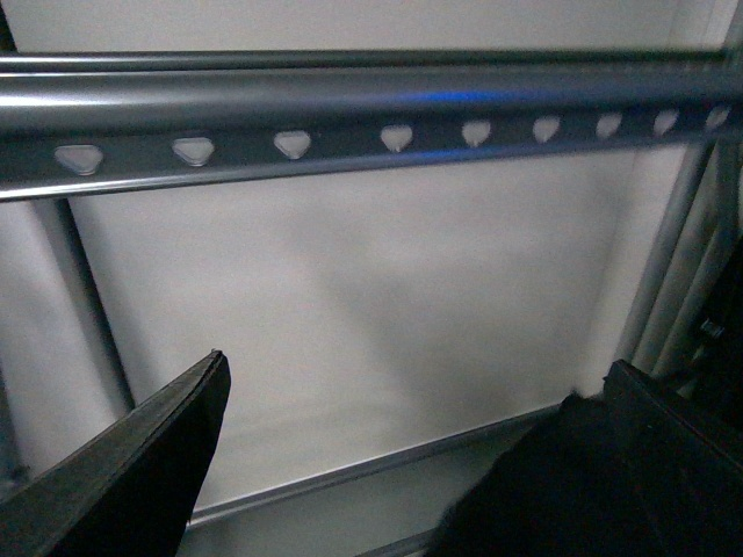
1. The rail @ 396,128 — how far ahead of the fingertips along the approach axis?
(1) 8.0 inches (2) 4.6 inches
(1)
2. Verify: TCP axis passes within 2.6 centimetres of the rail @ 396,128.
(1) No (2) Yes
(2)
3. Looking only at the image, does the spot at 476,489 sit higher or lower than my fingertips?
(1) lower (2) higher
(1)
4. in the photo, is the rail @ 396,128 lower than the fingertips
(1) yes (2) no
(2)
